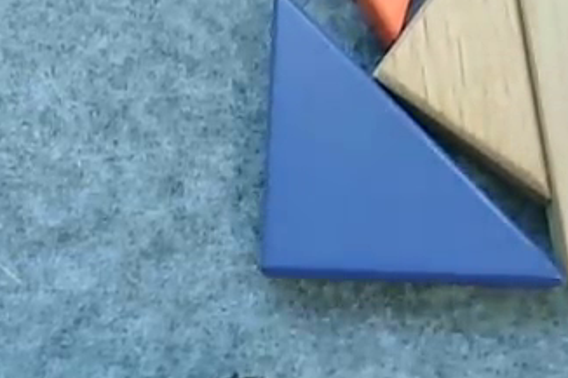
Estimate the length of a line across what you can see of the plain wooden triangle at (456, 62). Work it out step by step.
True size ≈ 2.3 cm
Opposite edges: (377, 77), (525, 51)
Apparent size = √((525 − 377)² + (77 − 51)²) = 150 px
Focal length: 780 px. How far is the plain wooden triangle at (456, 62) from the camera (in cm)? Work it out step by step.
Distance from the camera = focal length × true size ÷ apparent size = 780 × 2.3 ÷ 150 = 12.0 cm
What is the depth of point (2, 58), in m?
0.136
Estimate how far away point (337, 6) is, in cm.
13.1
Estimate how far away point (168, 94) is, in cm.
13.3
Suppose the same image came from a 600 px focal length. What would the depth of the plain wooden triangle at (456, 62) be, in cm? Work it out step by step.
Distance from the camera = focal length × true size ÷ apparent size = 600 × 2.3 ÷ 150 = 9.2 cm
